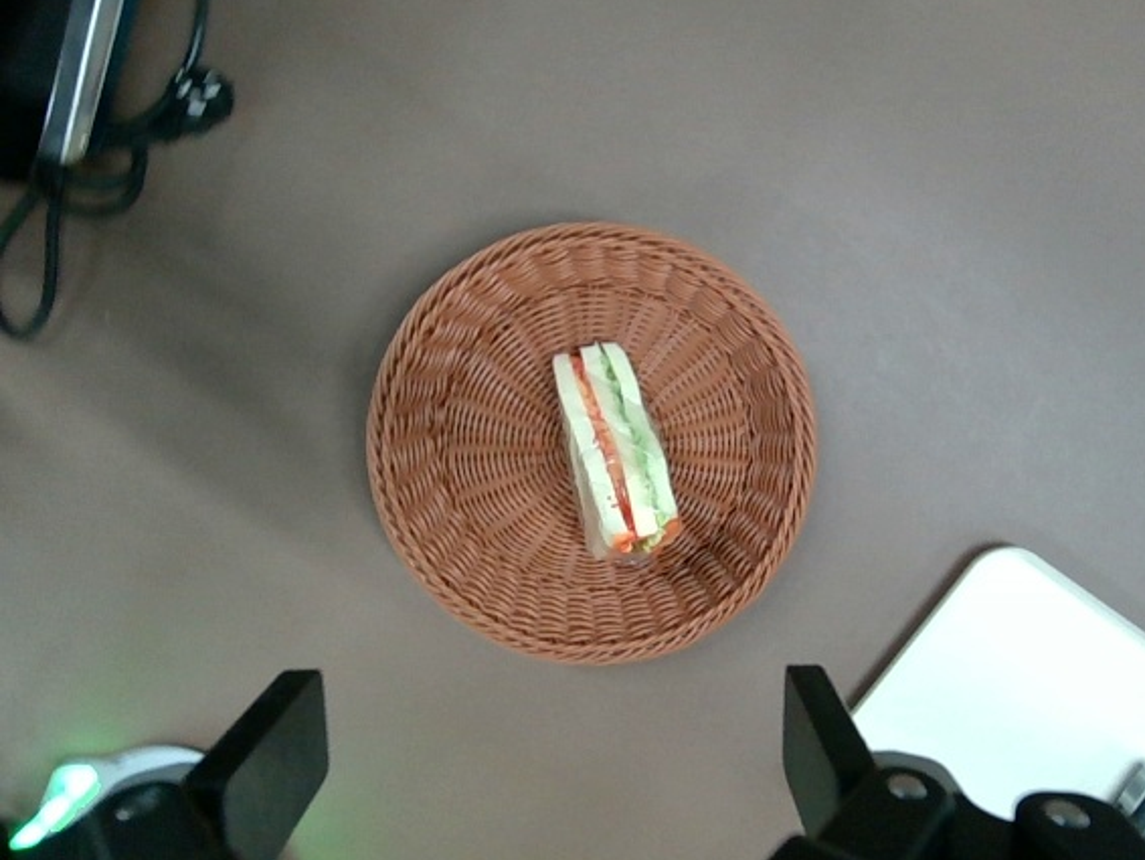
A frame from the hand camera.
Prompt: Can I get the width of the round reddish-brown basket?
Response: 29.2 cm, roughly.

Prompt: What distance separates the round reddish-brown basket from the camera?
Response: It's 55.2 cm away.

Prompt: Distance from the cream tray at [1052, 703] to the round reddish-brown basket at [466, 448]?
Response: Close to 49.1 cm.

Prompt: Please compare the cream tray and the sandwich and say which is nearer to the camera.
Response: The sandwich is nearer.

